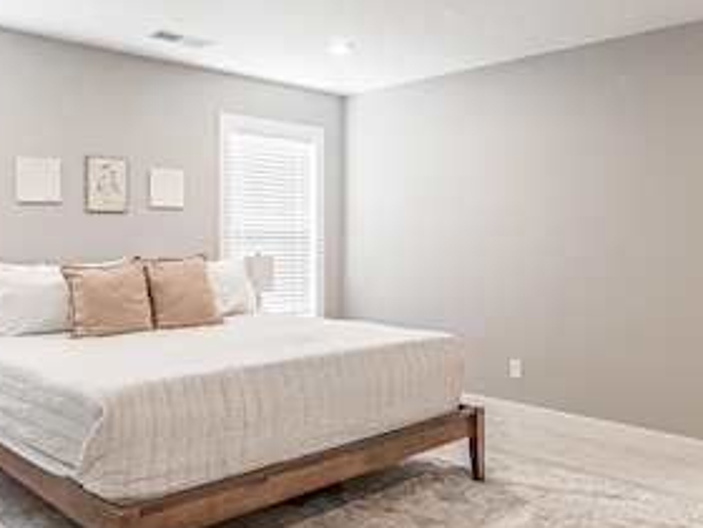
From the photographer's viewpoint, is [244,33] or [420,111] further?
[420,111]

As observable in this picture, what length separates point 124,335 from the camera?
393 centimetres

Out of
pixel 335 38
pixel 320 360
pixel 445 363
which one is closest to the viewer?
pixel 320 360

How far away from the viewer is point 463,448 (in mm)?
4337

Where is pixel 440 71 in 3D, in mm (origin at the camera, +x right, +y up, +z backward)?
(673, 1484, -5430)

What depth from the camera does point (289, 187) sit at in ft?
19.8

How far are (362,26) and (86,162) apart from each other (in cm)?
201

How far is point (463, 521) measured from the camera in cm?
327

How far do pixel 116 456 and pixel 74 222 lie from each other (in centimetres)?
254

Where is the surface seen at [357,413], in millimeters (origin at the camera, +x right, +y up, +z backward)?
(21, -678, -3288)

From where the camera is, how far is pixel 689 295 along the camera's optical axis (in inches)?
168

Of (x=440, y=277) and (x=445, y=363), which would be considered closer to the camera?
(x=445, y=363)

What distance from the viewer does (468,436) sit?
3828mm

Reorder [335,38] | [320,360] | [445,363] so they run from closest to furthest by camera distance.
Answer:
[320,360] → [445,363] → [335,38]

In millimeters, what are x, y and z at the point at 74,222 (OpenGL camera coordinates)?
(-1833, 279, -4593)

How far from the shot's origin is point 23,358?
322 centimetres

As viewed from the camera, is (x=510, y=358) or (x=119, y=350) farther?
(x=510, y=358)

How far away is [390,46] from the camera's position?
4.72 m

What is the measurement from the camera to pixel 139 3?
3781mm

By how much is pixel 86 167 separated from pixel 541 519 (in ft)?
11.3

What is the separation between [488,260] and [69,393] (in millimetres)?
3377

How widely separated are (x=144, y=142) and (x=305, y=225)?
5.57ft

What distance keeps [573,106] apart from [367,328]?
6.86 feet
